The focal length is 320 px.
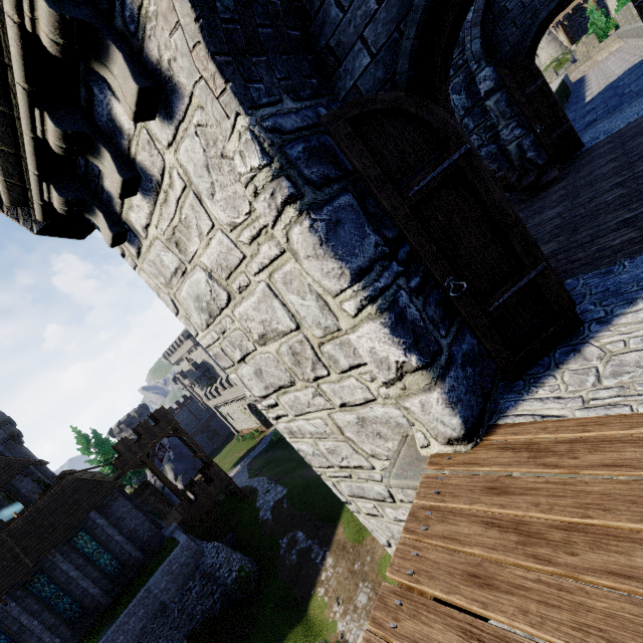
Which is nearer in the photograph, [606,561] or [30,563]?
[606,561]

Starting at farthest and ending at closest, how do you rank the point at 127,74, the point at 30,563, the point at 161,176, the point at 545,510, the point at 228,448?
the point at 228,448
the point at 30,563
the point at 161,176
the point at 127,74
the point at 545,510

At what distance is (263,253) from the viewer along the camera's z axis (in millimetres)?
2846

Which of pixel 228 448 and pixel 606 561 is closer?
pixel 606 561

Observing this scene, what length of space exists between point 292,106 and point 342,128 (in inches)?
16.1

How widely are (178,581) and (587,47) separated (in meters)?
52.2

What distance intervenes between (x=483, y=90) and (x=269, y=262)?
25.5ft

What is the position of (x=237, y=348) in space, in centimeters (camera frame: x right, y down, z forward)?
(-108, 34, 412)

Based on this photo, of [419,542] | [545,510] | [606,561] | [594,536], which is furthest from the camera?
[419,542]

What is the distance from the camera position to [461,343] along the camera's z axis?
2.73 meters

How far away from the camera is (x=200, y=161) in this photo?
103 inches

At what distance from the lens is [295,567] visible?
2416 cm

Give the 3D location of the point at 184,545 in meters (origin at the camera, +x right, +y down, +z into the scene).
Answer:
(-10.28, 16.75, 24.09)

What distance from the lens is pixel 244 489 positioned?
1441 inches

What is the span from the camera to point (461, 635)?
5.21 feet

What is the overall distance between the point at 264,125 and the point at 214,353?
321 centimetres

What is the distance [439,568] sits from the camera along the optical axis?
1.92m

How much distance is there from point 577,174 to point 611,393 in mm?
6076

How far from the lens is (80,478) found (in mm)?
26094

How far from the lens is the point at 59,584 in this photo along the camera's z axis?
2286cm

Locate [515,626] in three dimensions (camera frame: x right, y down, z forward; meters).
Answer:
(0.90, 1.42, 1.49)

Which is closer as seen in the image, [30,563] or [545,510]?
[545,510]

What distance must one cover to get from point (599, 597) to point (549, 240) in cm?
449
